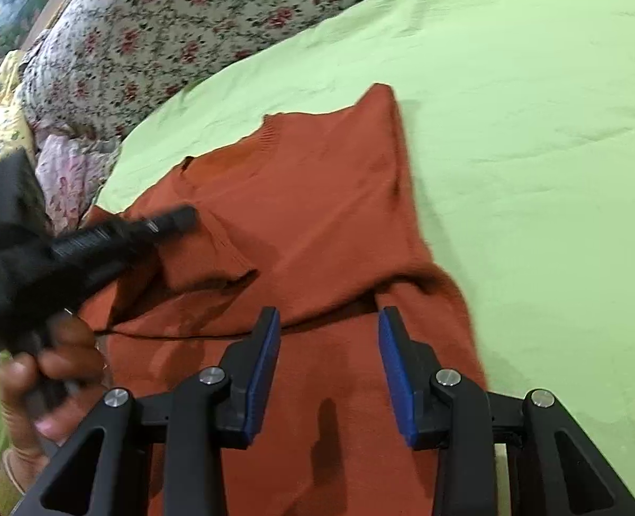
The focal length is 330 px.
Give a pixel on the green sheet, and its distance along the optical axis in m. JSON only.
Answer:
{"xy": [570, 146], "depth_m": 0.159}

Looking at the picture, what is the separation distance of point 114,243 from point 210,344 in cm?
11.3

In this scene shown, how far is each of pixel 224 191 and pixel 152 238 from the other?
16.4 centimetres

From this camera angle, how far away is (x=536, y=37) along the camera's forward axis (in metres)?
0.221

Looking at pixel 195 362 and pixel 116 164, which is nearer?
pixel 195 362

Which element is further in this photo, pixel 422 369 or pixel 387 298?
pixel 387 298

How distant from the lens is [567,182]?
5.93 inches

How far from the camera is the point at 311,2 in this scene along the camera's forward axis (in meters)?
0.402

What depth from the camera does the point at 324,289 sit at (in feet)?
0.653

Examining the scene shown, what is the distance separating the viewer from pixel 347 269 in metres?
0.197

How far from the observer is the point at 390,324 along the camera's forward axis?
0.109 metres

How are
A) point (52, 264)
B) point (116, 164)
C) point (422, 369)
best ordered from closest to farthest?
point (422, 369)
point (52, 264)
point (116, 164)

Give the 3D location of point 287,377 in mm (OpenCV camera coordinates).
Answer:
(-19, 73, 189)

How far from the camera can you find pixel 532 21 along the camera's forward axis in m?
0.235

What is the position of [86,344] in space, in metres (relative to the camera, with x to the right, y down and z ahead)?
(-0.143, 0.057, 0.160)

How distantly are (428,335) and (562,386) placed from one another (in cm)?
7.1

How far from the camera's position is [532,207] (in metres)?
0.158

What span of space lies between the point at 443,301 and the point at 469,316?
15mm
